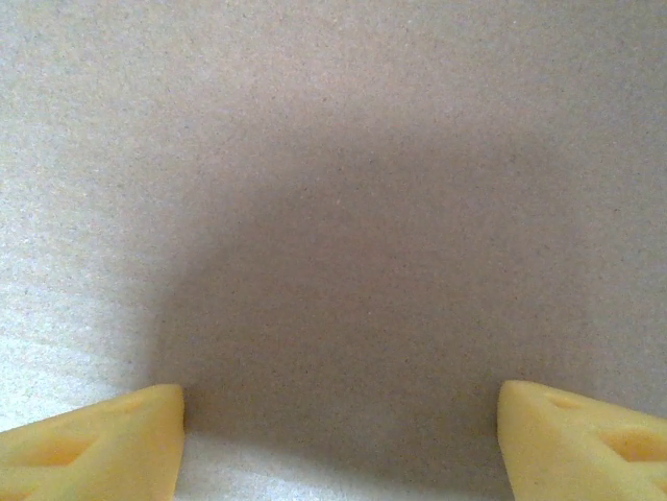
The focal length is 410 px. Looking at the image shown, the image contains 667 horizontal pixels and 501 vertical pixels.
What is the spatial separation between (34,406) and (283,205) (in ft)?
0.25

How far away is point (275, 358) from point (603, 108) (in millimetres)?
92

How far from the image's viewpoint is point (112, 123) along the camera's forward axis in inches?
3.72

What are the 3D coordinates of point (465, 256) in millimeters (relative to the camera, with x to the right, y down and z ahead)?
(29, 0, 91)

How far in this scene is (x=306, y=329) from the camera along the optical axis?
93 millimetres

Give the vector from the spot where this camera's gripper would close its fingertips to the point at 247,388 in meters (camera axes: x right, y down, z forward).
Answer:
(-0.022, -0.004, 0.000)

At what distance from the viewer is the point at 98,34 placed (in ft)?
0.31

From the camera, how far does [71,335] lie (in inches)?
3.73

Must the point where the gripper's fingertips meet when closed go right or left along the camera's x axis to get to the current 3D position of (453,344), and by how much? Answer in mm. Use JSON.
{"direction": "right", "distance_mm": 25}

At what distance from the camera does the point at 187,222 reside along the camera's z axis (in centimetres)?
9.4

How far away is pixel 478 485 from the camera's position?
0.09 m

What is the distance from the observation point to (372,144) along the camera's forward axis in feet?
0.30

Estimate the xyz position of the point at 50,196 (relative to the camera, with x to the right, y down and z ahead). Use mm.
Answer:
(-66, -14, 95)

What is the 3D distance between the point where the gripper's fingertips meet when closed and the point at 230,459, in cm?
2.8

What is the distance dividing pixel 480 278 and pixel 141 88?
0.09 meters

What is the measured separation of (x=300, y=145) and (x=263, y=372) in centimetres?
5.2

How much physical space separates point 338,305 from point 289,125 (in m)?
0.04

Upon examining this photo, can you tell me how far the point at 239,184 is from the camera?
93mm

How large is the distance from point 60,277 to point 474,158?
9.8 centimetres

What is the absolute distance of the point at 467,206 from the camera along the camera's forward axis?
0.299 ft

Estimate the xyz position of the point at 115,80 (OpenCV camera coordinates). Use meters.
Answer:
(-0.050, -0.040, 0.094)
